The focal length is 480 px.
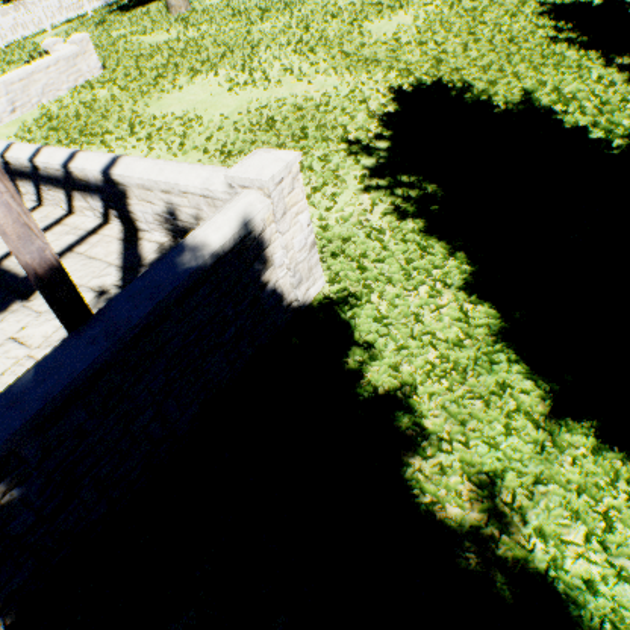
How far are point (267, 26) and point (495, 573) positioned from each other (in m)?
13.3

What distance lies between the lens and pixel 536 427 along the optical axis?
386 centimetres

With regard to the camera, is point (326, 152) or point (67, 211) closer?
point (67, 211)

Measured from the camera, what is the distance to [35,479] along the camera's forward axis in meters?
2.62

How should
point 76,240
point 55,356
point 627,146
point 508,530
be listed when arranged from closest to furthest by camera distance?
point 55,356
point 508,530
point 76,240
point 627,146

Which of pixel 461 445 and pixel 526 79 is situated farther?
pixel 526 79

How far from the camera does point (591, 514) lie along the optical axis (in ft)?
11.3

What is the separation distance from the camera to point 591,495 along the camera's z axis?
350 cm

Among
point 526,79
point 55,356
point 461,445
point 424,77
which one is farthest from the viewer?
point 424,77

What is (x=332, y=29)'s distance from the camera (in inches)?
428

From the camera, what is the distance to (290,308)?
4.32 m

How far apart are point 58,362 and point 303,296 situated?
224 cm

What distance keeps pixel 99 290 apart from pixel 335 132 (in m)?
4.59

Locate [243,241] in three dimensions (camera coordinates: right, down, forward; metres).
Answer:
(-0.55, -0.56, 3.53)

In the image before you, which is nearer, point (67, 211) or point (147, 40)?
point (67, 211)

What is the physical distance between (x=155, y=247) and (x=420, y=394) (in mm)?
2971

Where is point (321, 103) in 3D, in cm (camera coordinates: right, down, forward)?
(9, -368, 815)

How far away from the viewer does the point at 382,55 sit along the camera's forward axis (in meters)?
9.22

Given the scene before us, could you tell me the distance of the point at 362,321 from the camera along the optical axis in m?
4.59

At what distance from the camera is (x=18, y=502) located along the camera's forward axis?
2.57m

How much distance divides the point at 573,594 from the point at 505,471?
72 cm

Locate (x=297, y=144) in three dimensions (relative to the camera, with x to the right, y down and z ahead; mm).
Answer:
(-291, -2620, 7200)

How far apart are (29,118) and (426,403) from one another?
1104cm
